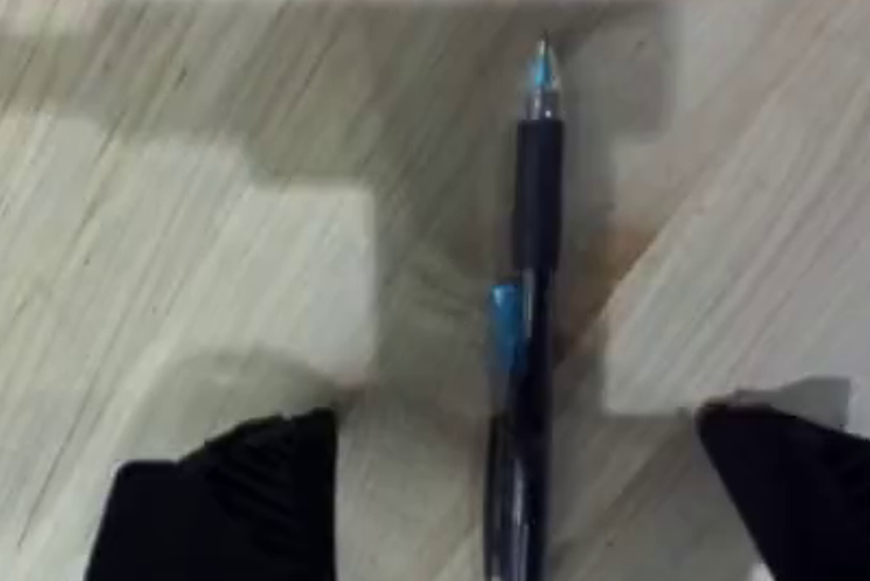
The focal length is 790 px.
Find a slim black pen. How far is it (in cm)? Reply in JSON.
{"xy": [520, 427], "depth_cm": 20.0}
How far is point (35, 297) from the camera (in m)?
0.200
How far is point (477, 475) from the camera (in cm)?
21.1
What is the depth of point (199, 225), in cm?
19.6
